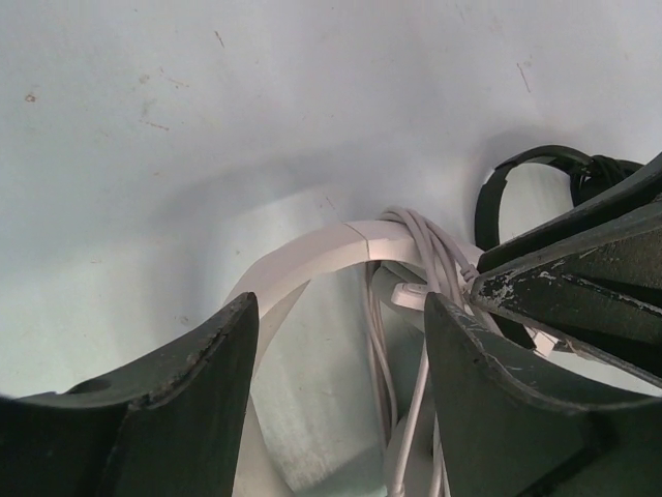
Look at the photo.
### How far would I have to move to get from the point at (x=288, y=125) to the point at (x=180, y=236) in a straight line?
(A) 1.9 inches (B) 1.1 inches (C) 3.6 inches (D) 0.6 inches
(C) 3.6 inches

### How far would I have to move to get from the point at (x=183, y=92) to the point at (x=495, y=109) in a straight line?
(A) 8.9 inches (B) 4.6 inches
(A) 8.9 inches

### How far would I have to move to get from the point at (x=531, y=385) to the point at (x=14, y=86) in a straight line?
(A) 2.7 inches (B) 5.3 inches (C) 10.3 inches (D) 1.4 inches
(C) 10.3 inches

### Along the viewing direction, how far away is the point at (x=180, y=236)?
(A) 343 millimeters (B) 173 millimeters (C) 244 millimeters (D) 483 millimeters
(C) 244 millimeters

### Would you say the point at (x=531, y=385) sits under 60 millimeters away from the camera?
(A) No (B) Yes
(A) No

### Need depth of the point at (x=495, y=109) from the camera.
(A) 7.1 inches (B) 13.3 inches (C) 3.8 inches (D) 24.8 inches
(B) 13.3 inches

